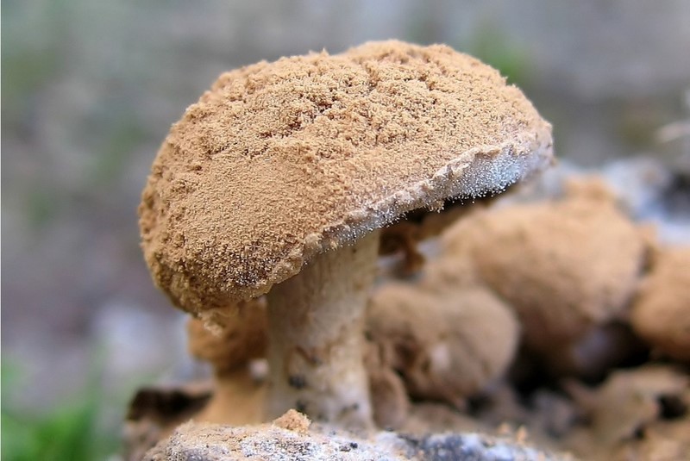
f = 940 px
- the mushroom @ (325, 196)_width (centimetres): 1.6
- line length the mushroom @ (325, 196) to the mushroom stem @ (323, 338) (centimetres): 1.2
